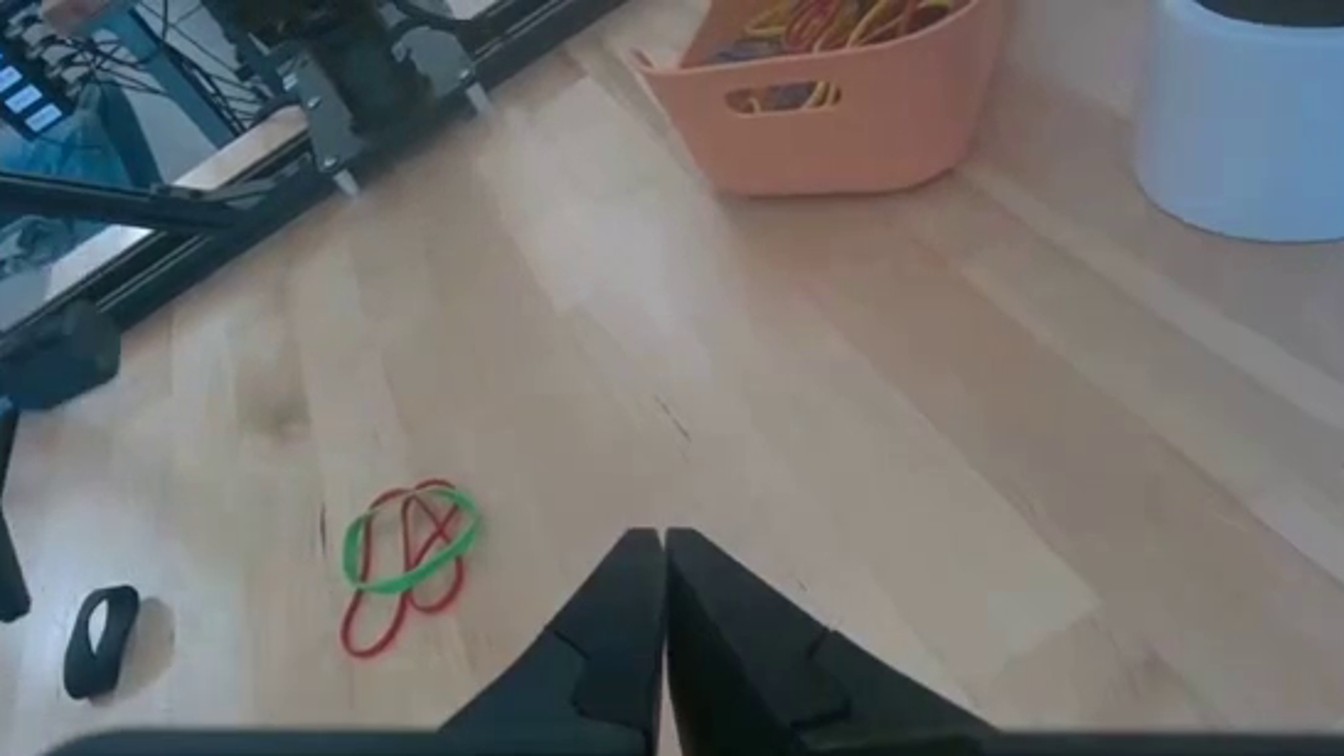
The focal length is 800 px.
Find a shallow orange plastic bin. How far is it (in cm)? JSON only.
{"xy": [857, 146], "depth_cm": 32.4}
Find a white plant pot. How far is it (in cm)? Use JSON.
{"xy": [1259, 121], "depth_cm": 23.7}
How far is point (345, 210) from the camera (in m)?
0.541
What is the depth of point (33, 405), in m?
0.278
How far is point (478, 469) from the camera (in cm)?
35.3
